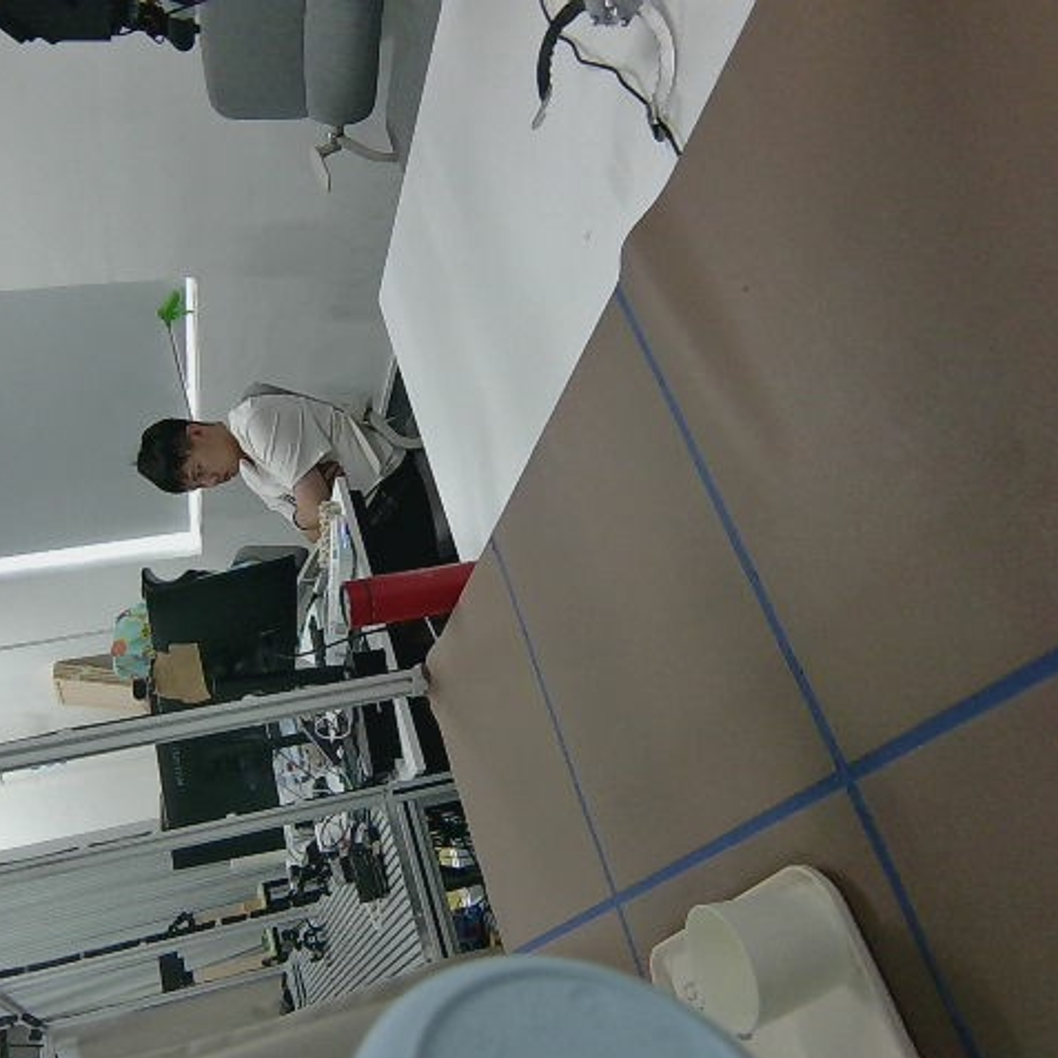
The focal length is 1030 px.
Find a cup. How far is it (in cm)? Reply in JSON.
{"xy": [770, 948], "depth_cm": 60.7}
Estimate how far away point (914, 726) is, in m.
0.562
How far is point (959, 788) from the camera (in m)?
0.537
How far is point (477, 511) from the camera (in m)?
1.463
